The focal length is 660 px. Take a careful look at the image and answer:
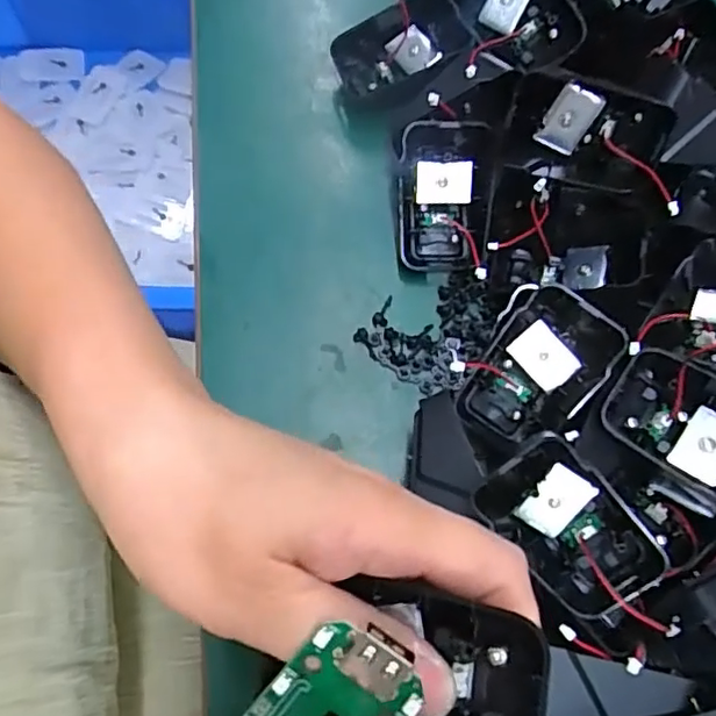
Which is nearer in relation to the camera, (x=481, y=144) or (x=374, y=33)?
(x=481, y=144)

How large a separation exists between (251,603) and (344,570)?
2.3 centimetres

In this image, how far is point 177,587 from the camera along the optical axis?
15.1cm

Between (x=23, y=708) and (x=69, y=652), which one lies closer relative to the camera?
(x=23, y=708)

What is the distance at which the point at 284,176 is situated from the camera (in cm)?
35.7

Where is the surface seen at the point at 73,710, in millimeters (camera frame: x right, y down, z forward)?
(-79, 98, 184)

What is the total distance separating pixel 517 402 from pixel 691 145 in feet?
0.492

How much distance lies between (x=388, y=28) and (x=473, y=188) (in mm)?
109

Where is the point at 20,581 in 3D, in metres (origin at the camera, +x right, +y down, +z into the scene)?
(-0.091, 0.060, 0.177)

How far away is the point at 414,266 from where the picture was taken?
0.338 m

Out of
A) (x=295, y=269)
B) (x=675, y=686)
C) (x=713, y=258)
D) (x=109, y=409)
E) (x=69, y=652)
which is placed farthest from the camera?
(x=295, y=269)

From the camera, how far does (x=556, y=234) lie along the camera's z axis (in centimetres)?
33.2

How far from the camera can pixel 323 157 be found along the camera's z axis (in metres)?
0.359

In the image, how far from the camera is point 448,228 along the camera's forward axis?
1.118 feet

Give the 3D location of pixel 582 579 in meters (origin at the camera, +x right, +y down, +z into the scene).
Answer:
(0.089, 0.087, 0.261)

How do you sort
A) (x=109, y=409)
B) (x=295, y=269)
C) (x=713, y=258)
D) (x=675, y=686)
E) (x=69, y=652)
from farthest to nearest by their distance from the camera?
(x=295, y=269)
(x=713, y=258)
(x=675, y=686)
(x=69, y=652)
(x=109, y=409)

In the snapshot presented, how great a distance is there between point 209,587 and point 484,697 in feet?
0.245

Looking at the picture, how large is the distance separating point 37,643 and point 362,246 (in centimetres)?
23.3

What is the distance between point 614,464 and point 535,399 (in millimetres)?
43

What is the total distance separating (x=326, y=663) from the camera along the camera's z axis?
0.150m

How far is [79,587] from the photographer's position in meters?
0.200

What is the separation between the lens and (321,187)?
35.5 cm

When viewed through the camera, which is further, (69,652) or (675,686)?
(675,686)
